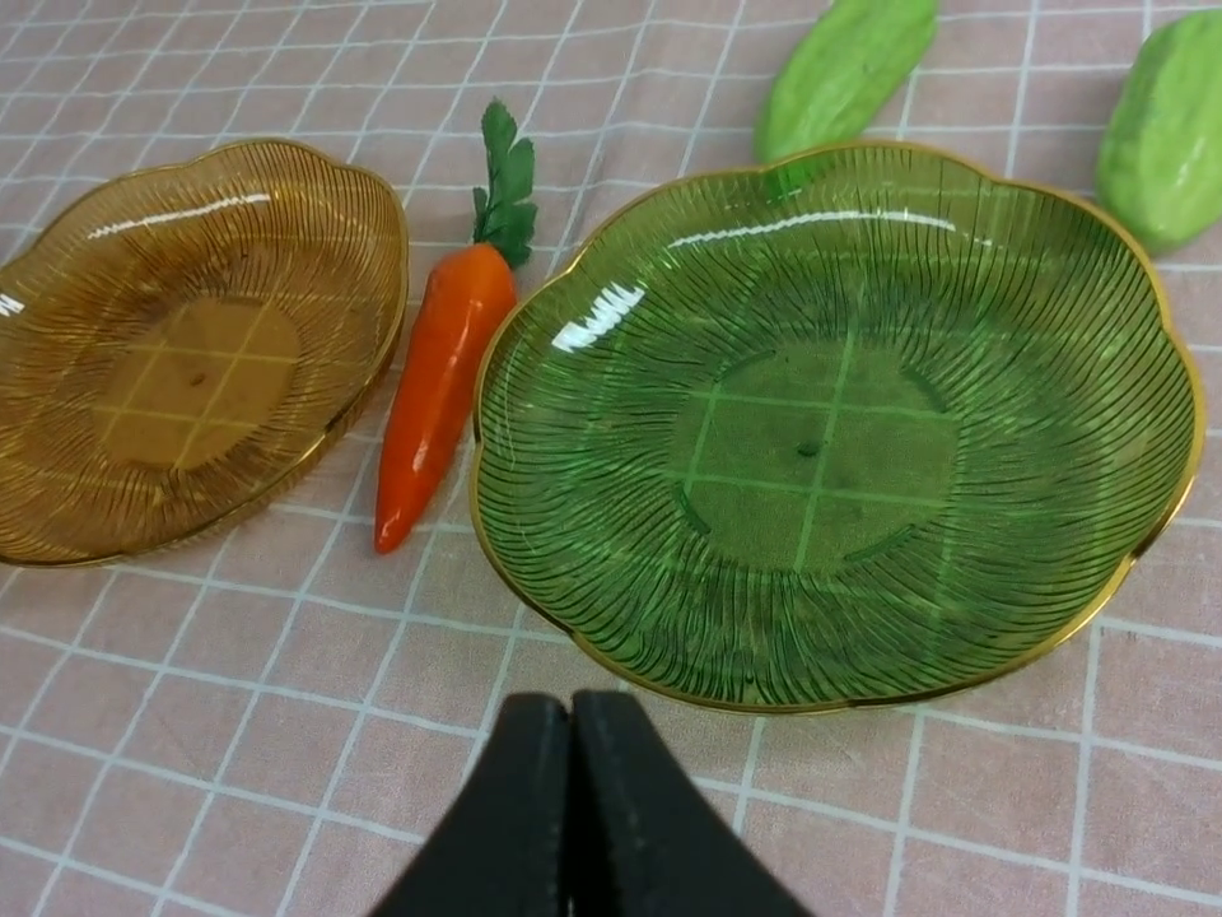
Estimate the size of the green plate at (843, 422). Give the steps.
True span ≈ 24.5 cm
Edges: (474, 493), (1194, 368)
Apparent span = √((1194 - 474)² + (493 - 368)²) = 731 px
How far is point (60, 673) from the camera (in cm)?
48.5
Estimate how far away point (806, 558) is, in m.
0.42
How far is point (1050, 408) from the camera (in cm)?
41.8
